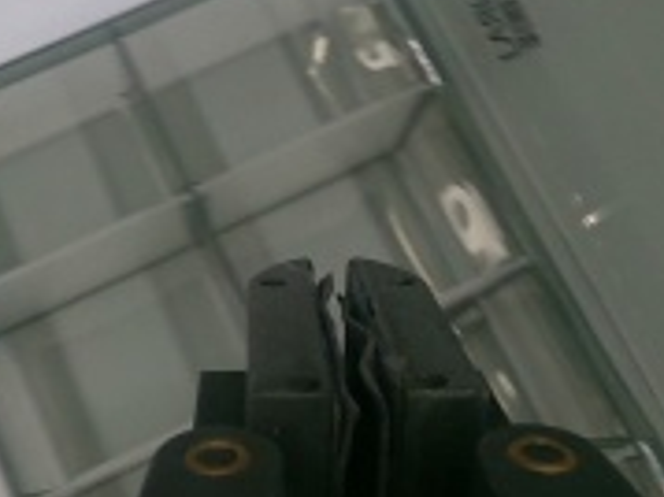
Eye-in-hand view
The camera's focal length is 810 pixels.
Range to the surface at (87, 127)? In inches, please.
Its depth is about 9.1 inches.

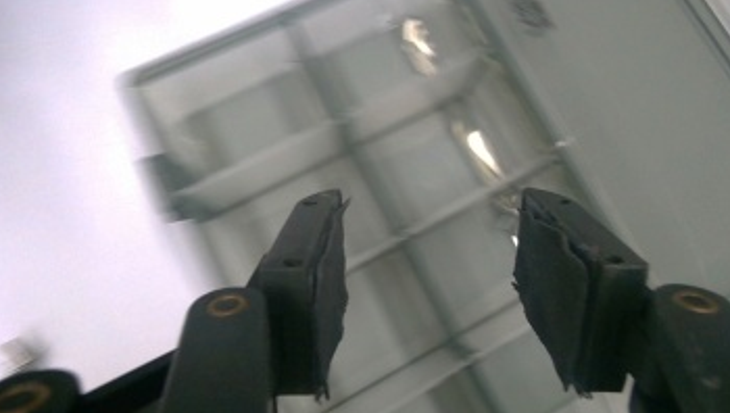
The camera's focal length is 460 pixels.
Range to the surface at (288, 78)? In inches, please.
Its depth is about 8.3 inches.

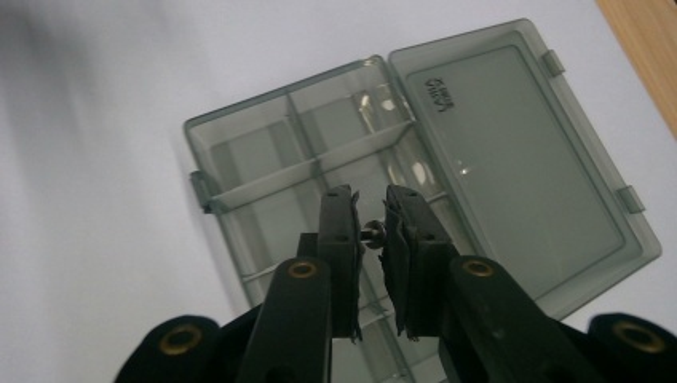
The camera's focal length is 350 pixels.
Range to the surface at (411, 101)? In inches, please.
Its depth is about 8.9 inches.

